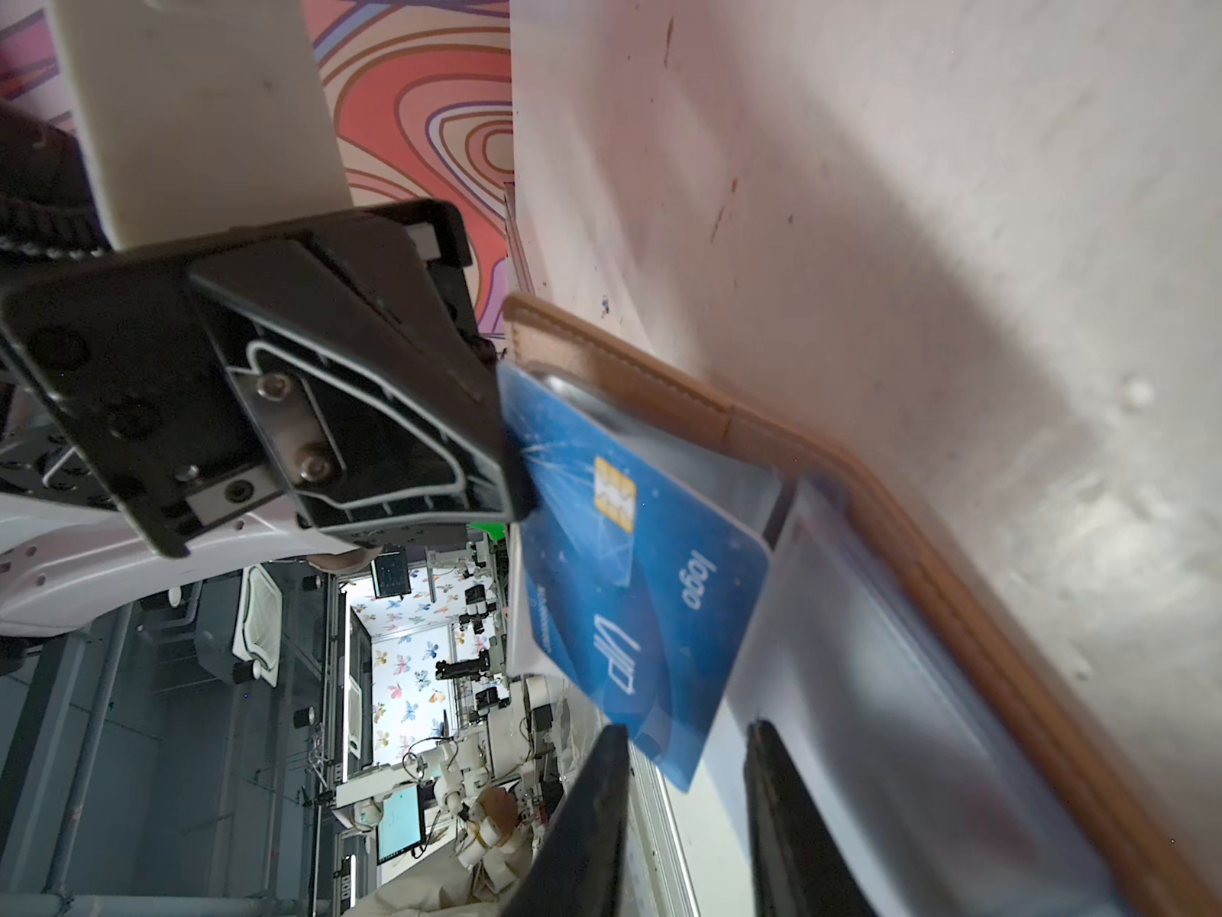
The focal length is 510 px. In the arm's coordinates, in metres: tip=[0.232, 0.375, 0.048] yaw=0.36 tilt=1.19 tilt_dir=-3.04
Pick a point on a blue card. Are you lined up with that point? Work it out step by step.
Blue card: pixel (646, 571)
Going straight down, the gripper lands at: (794, 711)
Error right in the image ≈ -0.012 m
Error up in the image ≈ 0.029 m
Image right, in the arm's axes = (cos(yaw), sin(yaw)) = (cos(0.36), sin(0.36)) = (0.936, 0.352)
Image up, in the arm's axes = (-sin(yaw), cos(yaw)) = (-0.352, 0.936)
Move = error right × image right + error up × image up = -0.012 × (0.936, 0.352) + 0.029 × (-0.352, 0.936) = (-0.021, 0.023) m
New position = tip + move = (0.232, 0.375) + (-0.021, 0.023) = (0.211, 0.398) m
Distance to move = √((-0.021)² + 0.023²) = 0.031 m
Lined up (within 0.02 m)? 0.031 ≥ 0.02, so no
